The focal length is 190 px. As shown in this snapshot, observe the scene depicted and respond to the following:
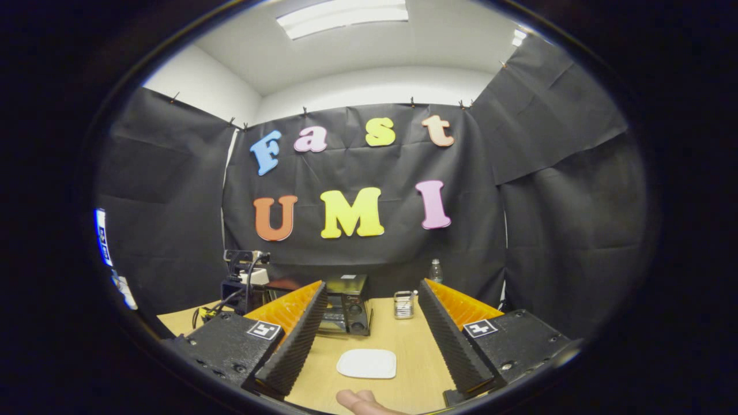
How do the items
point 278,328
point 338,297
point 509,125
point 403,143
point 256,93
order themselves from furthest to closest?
1. point 256,93
2. point 403,143
3. point 509,125
4. point 338,297
5. point 278,328

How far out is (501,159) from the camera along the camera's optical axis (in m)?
0.84

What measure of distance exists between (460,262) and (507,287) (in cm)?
38.8

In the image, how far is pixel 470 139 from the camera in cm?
101.0

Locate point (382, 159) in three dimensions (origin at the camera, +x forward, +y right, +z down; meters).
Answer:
(1.080, 0.075, -0.362)

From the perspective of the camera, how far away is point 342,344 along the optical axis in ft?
1.32

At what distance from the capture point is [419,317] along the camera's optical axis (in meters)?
0.56

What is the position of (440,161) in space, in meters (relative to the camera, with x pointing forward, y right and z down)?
(1.033, 0.427, -0.352)

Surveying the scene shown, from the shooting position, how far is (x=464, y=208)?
951 mm

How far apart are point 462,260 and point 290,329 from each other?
39.47 inches

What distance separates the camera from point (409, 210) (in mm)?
985

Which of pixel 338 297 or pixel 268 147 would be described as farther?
pixel 268 147

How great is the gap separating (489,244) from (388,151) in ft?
2.86

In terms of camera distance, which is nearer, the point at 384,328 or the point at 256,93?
the point at 384,328

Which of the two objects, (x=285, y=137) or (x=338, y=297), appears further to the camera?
(x=285, y=137)

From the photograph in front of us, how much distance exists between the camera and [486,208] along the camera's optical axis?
913 millimetres

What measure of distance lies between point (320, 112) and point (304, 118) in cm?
12.9

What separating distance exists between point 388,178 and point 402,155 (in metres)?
0.20

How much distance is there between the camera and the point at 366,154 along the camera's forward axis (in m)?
1.09

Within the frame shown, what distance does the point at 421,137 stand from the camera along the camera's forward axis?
1.08 metres

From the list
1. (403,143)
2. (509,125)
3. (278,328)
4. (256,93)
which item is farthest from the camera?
(256,93)

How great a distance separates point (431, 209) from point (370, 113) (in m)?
0.86

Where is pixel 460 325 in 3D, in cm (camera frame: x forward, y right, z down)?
(7.7, 5.2, 7.4)
